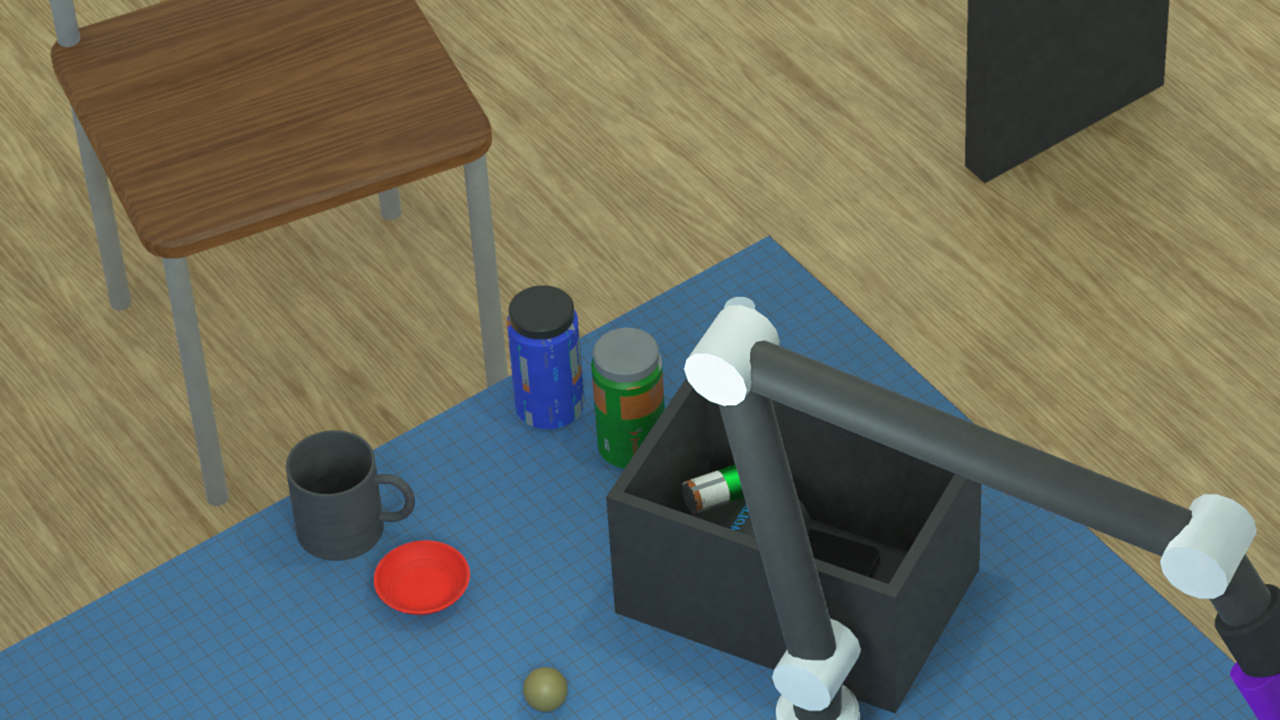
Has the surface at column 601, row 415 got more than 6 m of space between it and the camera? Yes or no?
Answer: no
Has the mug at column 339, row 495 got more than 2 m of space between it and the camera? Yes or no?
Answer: yes
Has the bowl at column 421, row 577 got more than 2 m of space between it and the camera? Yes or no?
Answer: yes
